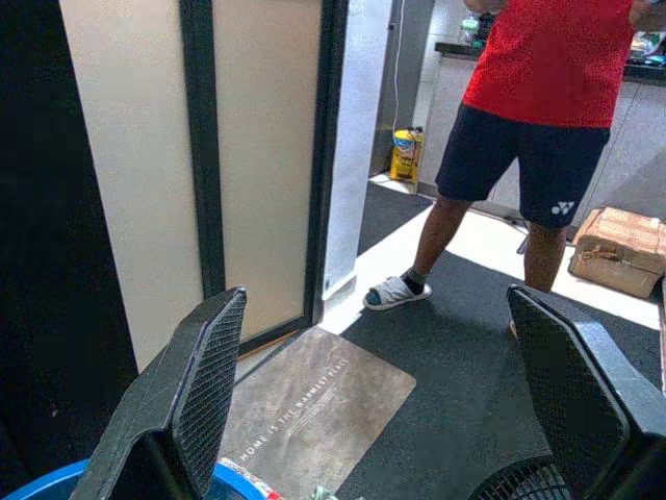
How far is pixel (162, 367) from where the picture was taken in centimeters?
Around 7.7 centimetres.
Find the distance between pixel (340, 271) and the camera. Give it in centimeters.
It's roughly 136.2 centimetres from the lens.
what is distance of pixel (180, 435) to the camera
Give it in centimeters.
6.8 centimetres.
Along the viewing direction, how far away is pixel (310, 285) in centimeters?
Somewhere near 125.2 centimetres.
